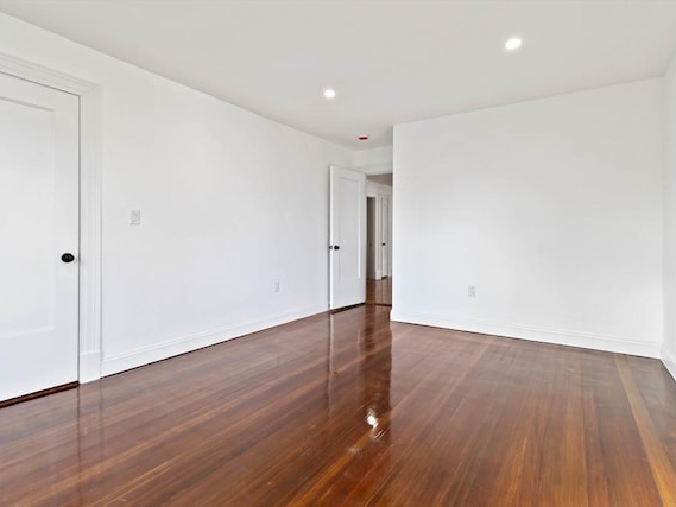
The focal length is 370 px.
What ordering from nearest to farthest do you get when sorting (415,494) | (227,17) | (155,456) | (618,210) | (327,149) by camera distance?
(415,494)
(155,456)
(227,17)
(618,210)
(327,149)

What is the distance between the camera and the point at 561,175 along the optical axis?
3528 mm

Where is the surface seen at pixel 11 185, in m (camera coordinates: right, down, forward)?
(-2.09, -0.43, 2.39)

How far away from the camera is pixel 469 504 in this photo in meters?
1.44

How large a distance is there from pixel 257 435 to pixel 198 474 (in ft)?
1.22

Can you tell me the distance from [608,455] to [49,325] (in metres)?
3.45

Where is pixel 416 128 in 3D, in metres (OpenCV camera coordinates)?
(0.95, -1.50, 4.37)

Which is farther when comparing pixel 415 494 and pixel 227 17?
pixel 227 17

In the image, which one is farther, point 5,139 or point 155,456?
point 5,139

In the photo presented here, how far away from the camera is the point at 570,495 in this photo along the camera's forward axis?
4.86 ft

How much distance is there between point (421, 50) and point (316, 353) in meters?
2.62

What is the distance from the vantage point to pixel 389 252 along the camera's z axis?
29.8 feet

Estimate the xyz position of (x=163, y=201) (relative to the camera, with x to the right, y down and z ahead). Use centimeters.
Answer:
(-151, -45, 320)

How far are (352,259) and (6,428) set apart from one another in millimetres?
4177

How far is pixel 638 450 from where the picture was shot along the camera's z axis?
5.90ft

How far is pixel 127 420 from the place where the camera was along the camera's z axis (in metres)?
2.14

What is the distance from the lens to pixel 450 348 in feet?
11.4

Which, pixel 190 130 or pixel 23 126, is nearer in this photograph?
pixel 23 126

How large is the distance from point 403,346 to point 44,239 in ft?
9.81

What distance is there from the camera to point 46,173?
8.33 ft

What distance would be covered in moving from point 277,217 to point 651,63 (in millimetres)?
3721

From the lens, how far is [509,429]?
2.01 meters

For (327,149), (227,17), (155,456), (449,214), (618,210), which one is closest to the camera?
(155,456)
